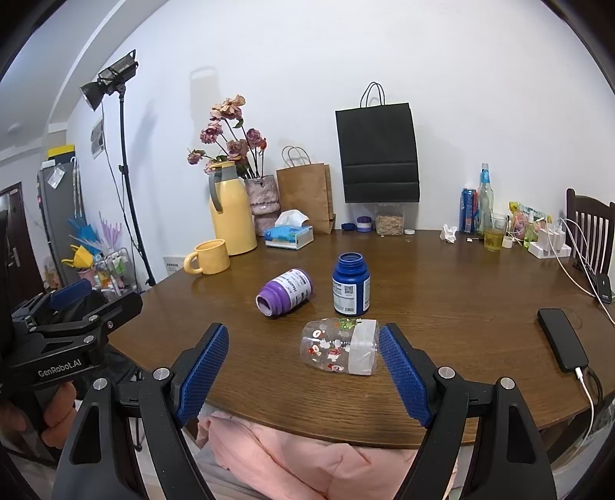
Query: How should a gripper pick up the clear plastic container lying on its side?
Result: Grip it gently around its sides so that the thin plastic isn't crushed and it doesn't roll away.
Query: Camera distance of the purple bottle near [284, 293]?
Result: 40.4 centimeters from the camera.
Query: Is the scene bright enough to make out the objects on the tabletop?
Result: Yes, the scene is brightly lit and the objects on the tabletop are easy to make out.
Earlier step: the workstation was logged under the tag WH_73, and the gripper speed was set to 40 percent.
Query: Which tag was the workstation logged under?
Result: The workstation was logged under the tag WH_73.
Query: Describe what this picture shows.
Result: A wide-angle view shows black grippers with blue pads in front of a brown wooden table holding bottles, a mug, a flower vase, paper bags and other household items against a white wall.
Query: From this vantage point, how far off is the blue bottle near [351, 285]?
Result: Estimated at 37.1 centimeters.
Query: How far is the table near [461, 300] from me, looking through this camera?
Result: About 37.7 centimeters from the camera.
